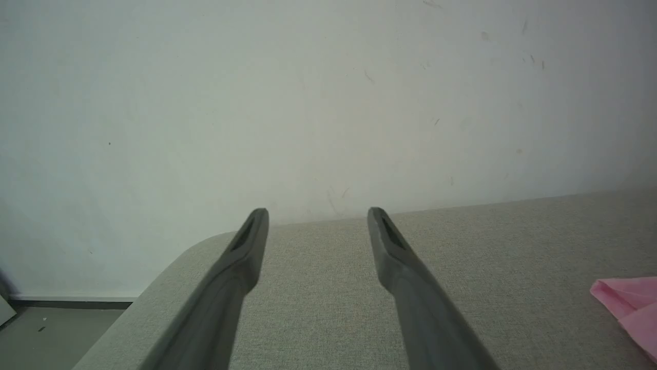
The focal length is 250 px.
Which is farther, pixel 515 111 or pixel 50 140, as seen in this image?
pixel 50 140

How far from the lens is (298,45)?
0.448 metres

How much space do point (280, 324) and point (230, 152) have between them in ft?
1.300

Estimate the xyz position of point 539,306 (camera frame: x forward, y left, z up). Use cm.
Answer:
(21.7, -19.1, -11.8)

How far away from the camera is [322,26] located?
43.2 cm

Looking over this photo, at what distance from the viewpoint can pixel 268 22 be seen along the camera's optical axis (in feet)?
1.433

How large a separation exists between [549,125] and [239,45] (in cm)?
60.9

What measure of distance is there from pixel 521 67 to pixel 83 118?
89.5 centimetres

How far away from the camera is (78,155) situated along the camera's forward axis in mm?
578

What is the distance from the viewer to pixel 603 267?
0.757ft

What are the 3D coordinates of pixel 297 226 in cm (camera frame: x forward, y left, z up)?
(47.4, 5.8, -9.3)

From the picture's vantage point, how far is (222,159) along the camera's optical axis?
567 millimetres

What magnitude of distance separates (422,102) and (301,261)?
1.175 feet

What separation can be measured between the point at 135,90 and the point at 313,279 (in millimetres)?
522

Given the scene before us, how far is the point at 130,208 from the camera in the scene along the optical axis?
0.638 m

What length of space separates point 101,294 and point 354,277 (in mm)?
1052

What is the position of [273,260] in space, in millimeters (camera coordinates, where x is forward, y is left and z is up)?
(384, 85, -128)

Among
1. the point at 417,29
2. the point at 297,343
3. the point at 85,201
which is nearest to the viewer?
the point at 297,343

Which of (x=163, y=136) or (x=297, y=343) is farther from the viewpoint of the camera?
(x=163, y=136)

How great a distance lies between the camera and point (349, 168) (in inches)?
22.17

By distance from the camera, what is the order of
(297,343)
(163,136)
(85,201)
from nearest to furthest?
(297,343) → (163,136) → (85,201)

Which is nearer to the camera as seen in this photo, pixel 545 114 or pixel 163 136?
pixel 545 114

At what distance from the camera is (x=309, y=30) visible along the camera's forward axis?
1.432 feet
